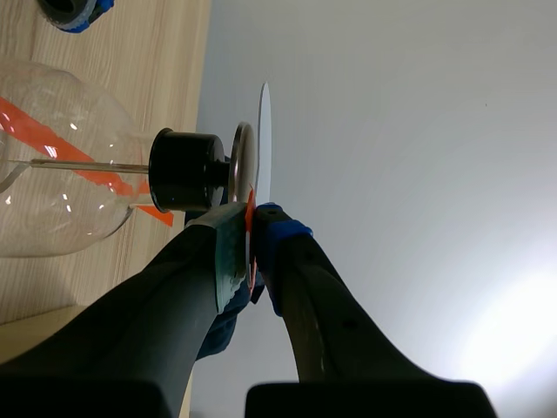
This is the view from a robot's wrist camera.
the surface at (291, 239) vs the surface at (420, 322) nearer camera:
The surface at (291, 239).
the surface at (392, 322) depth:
53.5 inches.
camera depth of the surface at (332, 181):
41.5 inches.
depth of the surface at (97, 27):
12.1 inches.
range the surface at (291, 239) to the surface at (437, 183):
42.0 inches.
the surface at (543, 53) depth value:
34.6 inches.
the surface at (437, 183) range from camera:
41.5 inches.
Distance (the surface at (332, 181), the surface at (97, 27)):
32.2 inches.
